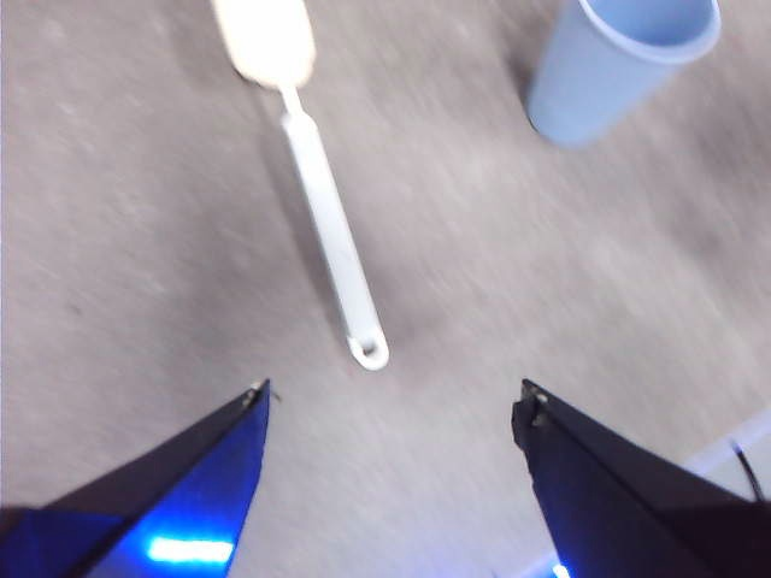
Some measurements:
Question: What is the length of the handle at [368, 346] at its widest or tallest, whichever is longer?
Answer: The physical length of the handle at [368, 346] comes to roughly 18cm.

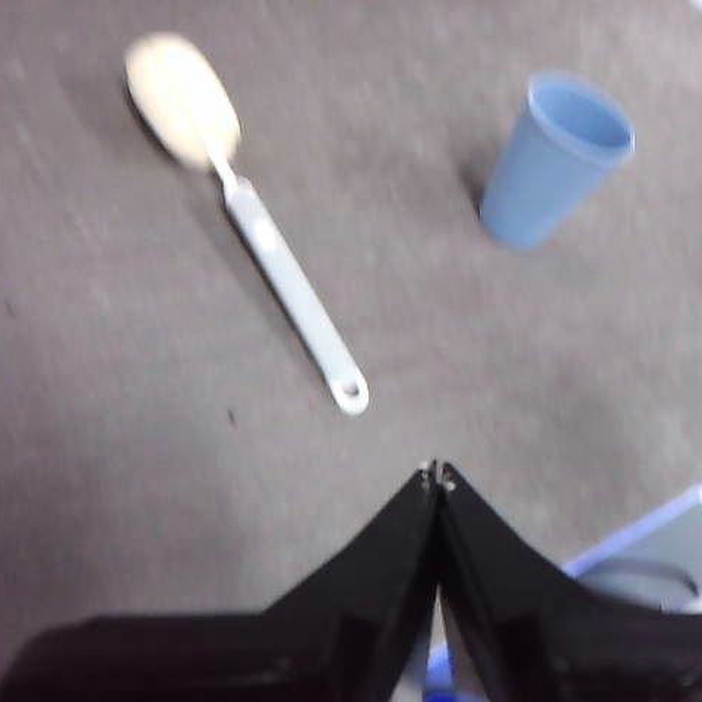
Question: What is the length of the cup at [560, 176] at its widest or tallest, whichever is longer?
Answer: The physical length of the cup at [560, 176] comes to roughly 12cm.

